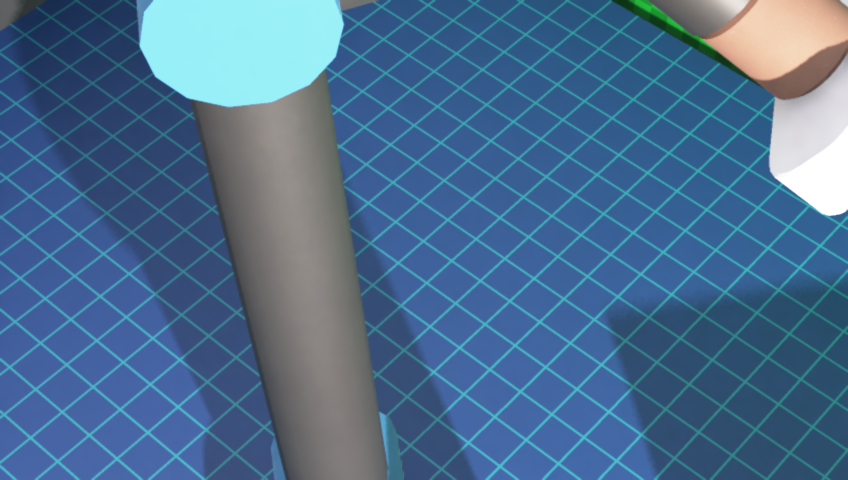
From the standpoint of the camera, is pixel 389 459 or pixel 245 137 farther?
pixel 389 459

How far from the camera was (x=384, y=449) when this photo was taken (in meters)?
0.72

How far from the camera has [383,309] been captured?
0.95m

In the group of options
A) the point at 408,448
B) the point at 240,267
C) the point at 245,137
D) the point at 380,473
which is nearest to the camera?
the point at 245,137

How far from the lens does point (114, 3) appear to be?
1116 mm

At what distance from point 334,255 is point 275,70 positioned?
112mm

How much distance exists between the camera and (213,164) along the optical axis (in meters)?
0.55

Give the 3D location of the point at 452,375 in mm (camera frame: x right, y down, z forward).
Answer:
(16, 76, 927)

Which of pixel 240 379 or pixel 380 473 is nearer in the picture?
pixel 380 473

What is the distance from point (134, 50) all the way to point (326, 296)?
1.751 ft

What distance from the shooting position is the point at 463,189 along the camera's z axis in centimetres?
101.4

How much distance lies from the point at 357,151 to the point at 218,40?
557 millimetres

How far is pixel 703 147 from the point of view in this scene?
103.9 centimetres

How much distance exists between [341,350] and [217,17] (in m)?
0.19

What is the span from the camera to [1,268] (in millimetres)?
971

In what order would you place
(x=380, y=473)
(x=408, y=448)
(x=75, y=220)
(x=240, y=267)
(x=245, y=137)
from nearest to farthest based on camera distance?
(x=245, y=137)
(x=240, y=267)
(x=380, y=473)
(x=408, y=448)
(x=75, y=220)

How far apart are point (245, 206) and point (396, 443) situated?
0.780ft

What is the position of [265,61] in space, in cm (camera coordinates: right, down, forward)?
(-4.7, -5.3, 48.6)

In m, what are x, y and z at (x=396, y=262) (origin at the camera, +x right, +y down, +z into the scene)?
(-0.016, 0.013, 0.977)

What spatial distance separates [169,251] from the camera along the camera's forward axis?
3.217 ft

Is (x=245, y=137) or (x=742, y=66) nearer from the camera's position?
(x=245, y=137)

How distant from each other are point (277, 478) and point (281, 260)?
203 mm

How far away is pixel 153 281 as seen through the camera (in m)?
0.97
